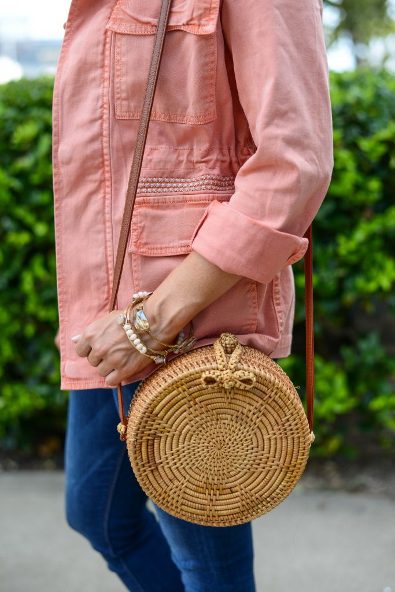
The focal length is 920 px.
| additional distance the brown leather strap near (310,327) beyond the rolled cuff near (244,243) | 17.1 cm |
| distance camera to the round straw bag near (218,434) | 99.8 cm |
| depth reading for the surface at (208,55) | 99.0 cm |
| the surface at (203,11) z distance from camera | 97.3 cm |
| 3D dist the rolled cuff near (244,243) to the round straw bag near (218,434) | 21.0 cm |
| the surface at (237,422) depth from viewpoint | 99.8 cm |
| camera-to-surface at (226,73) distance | 101.1 cm |
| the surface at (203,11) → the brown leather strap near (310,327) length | 40.2 cm |
